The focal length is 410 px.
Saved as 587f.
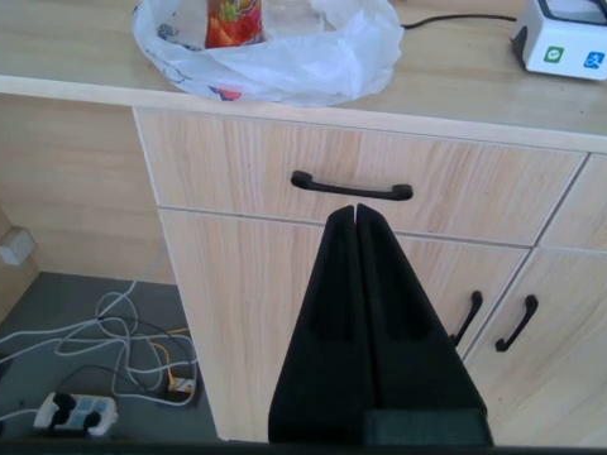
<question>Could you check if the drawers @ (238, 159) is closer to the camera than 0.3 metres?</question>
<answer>no</answer>
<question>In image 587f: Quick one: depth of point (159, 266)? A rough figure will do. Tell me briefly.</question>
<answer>About 1.32 metres from the camera.</answer>
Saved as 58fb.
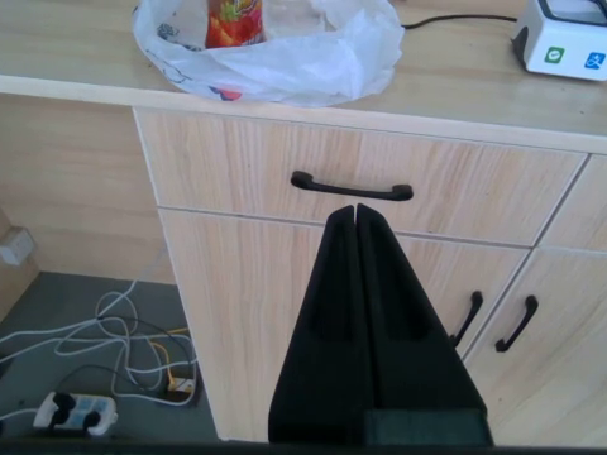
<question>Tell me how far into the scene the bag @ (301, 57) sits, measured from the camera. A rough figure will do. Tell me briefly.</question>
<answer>Somewhere near 0.32 metres.</answer>
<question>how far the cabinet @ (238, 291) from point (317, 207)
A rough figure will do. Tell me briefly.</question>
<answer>Straight line: 0.20 metres.</answer>
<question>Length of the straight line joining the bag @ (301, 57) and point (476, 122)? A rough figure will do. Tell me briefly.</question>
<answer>Straight line: 0.18 metres.</answer>
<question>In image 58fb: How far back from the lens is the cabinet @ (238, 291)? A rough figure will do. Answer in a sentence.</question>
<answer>It's 0.59 metres away.</answer>
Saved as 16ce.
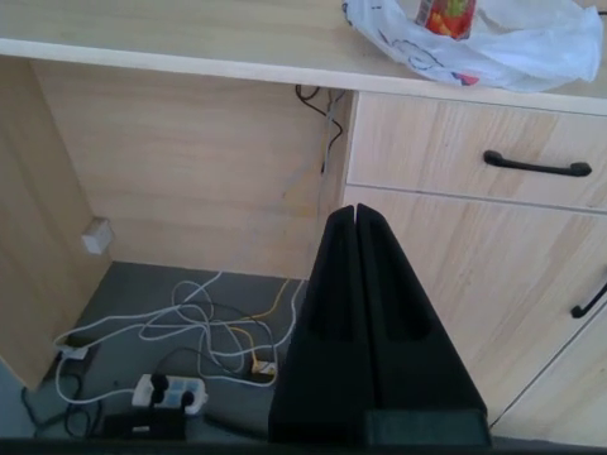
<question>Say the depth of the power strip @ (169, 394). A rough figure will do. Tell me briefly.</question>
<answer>About 1.11 metres from the camera.</answer>
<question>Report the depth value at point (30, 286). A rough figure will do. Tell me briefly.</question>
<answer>Roughly 1.09 metres from the viewpoint.</answer>
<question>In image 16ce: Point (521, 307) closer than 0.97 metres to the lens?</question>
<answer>yes</answer>
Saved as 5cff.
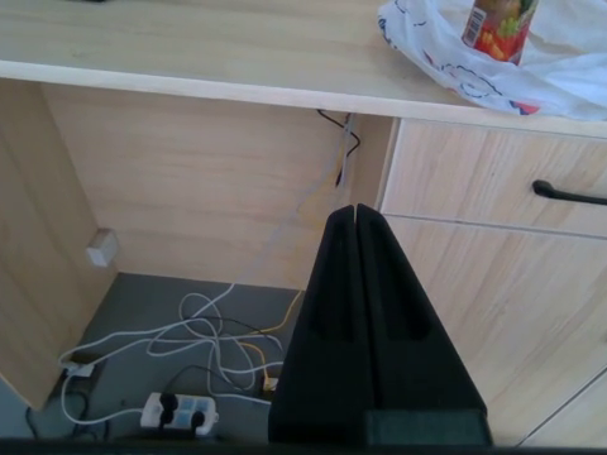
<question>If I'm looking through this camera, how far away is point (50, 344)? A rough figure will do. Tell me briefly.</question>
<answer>1.12 metres, roughly.</answer>
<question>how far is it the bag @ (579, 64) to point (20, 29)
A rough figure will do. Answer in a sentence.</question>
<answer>I get 0.57 metres.</answer>
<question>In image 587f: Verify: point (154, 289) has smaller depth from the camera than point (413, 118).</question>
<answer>no</answer>
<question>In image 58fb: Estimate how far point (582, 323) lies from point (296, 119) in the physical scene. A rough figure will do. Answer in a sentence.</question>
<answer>They're about 0.48 metres apart.</answer>
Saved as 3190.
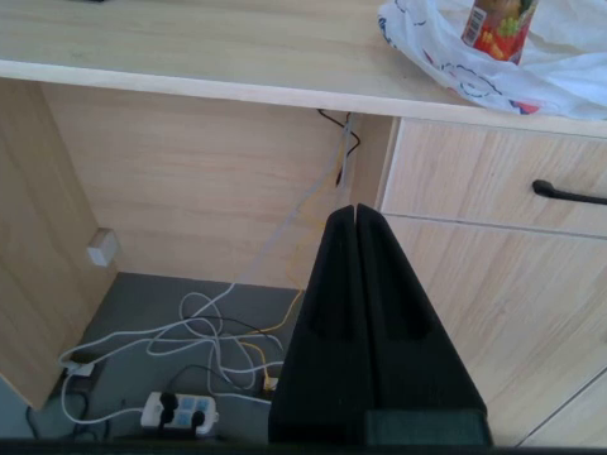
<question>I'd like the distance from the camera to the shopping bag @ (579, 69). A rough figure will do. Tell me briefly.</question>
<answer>Close to 0.34 metres.</answer>
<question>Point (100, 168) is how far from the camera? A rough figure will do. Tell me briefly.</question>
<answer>Estimated at 1.11 metres.</answer>
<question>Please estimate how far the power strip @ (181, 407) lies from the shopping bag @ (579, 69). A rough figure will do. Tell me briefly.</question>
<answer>Looks like 1.09 metres.</answer>
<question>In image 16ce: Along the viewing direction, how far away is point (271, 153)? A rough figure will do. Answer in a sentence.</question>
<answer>I'd say 1.08 metres.</answer>
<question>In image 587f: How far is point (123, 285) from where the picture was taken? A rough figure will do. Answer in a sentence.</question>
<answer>The camera is 1.37 metres from point (123, 285).</answer>
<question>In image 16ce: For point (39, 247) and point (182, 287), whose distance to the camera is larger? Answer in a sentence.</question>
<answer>The farther one is point (182, 287).</answer>
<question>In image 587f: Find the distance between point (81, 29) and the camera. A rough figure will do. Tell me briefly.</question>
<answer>Around 0.50 metres.</answer>
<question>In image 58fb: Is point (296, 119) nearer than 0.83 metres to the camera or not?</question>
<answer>yes</answer>
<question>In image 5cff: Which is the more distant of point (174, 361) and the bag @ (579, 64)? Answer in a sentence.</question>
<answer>Point (174, 361) is more distant.</answer>
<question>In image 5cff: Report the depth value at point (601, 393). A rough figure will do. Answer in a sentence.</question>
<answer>I'd say 0.74 metres.</answer>
